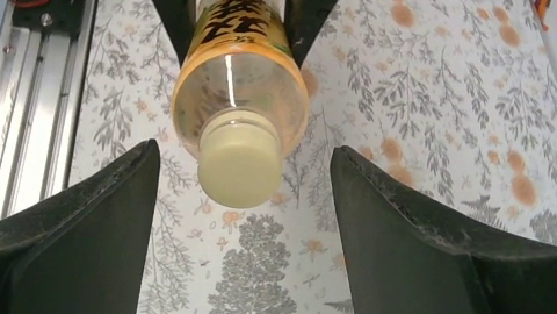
**Using the usual image convention with the origin at the top-left corner, which has a smaller row index: the amber-yellow bottle near (240, 98) or the yellow cap near (240, 162)?**
the amber-yellow bottle

**A graduated filter darkens the photo progressively toward its top edge. Which of the amber-yellow bottle near (240, 98) or the yellow cap near (240, 162) gets darkened more?**
the amber-yellow bottle

